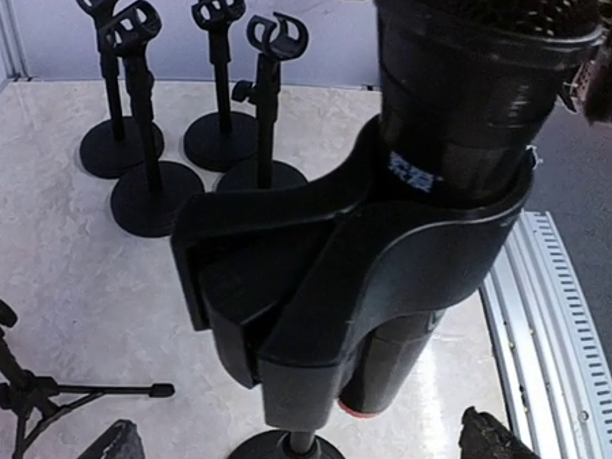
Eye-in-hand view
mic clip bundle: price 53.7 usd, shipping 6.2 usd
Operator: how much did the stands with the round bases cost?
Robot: i can't tell what they cost from a photo.
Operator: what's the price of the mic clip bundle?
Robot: the mic clip bundle is 53.7 usd.
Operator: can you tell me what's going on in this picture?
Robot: a black clip-style holder grips a dark cylindrical object up close, with several black round-based stands and part of a tripod-like stand on a pale surface behind it.
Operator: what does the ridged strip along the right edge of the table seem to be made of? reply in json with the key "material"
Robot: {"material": "metal"}
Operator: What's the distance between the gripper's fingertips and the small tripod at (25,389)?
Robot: Something like 0.302 m.
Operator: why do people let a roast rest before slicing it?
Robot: resting helps the meat hold on to its juices, so less runs out when you cut it.
